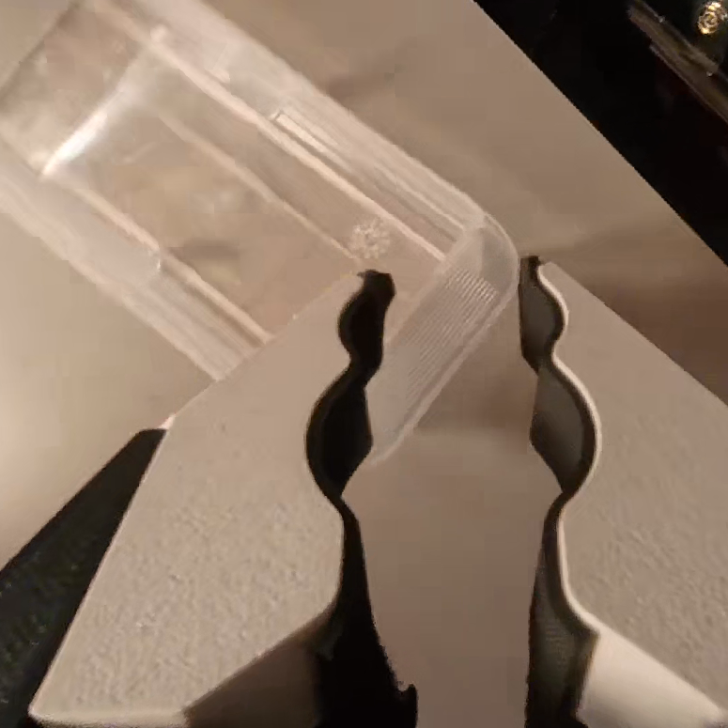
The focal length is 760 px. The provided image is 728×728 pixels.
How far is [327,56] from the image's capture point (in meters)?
0.193

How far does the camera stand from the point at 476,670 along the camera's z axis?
0.168 meters

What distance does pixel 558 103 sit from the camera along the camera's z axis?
0.587ft

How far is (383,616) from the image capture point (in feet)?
0.571

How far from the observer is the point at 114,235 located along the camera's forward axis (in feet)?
0.652

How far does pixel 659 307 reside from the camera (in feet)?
0.552

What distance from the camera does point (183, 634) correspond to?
0.238 feet

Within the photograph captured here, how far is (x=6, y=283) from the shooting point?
0.205 metres
